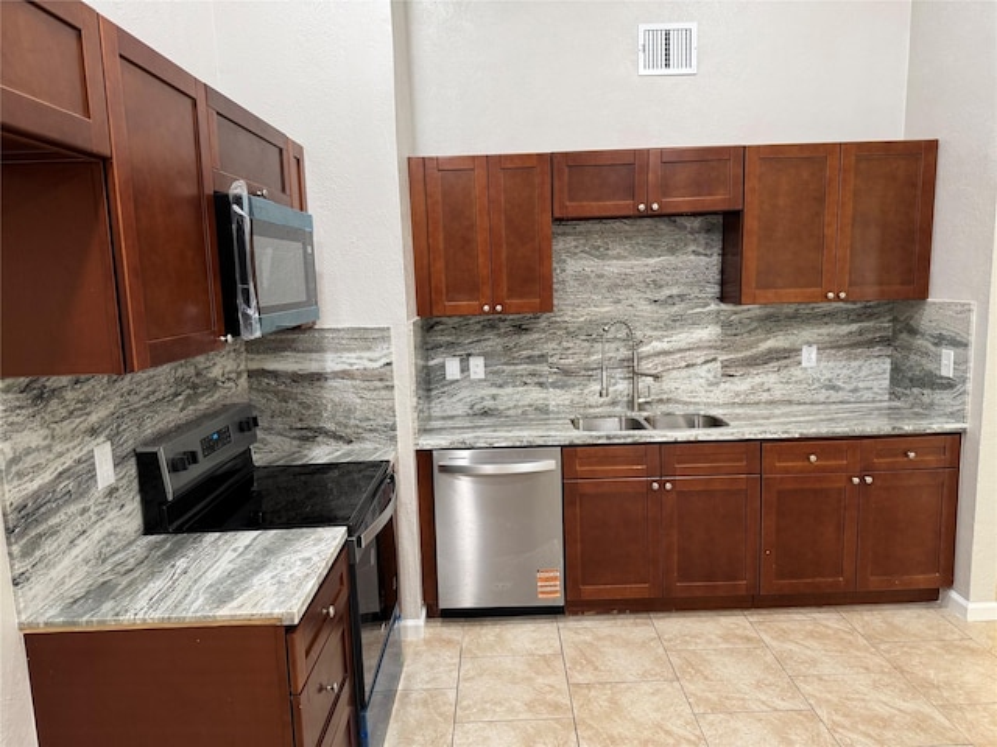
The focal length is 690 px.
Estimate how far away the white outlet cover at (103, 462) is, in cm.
189.1
